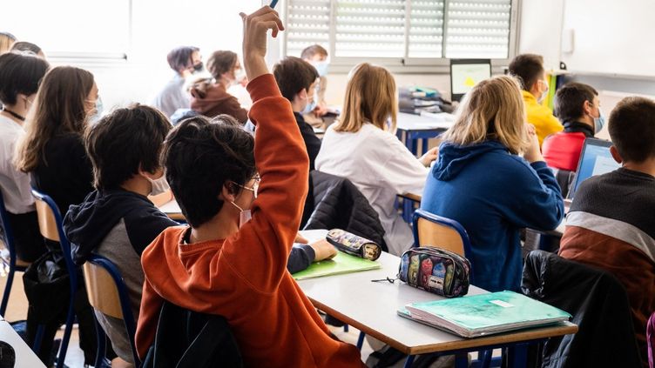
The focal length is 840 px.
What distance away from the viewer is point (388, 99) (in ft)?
12.5

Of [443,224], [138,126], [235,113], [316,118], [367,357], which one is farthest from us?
[316,118]

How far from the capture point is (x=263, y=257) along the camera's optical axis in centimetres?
162

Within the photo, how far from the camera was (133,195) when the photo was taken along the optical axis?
7.73 feet

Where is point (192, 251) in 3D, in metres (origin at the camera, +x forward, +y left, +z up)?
(1.71, 0.27, -0.14)

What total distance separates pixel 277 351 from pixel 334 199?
1.44m

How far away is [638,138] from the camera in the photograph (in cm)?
271

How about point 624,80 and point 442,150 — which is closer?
point 442,150

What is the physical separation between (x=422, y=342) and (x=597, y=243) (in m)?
0.97

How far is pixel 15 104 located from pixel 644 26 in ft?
16.5

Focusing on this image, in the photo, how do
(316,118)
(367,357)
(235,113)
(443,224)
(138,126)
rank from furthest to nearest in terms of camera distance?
(316,118)
(235,113)
(367,357)
(443,224)
(138,126)

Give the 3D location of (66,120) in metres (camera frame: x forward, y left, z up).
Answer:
(3.15, 0.98, 0.24)

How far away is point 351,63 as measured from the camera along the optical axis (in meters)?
7.56

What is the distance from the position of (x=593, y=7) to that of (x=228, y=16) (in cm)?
315

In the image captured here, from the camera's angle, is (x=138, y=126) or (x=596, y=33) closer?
(x=138, y=126)

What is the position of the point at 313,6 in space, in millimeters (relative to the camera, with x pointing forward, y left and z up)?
(7348, 119, 1560)

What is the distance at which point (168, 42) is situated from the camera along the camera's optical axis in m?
6.86

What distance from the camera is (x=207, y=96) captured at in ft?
17.6

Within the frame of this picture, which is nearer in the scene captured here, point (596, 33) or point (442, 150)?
point (442, 150)

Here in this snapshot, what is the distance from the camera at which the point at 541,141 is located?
508 centimetres

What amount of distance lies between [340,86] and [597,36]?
2268mm

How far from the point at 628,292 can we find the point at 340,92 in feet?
16.9

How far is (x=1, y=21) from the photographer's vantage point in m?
6.34
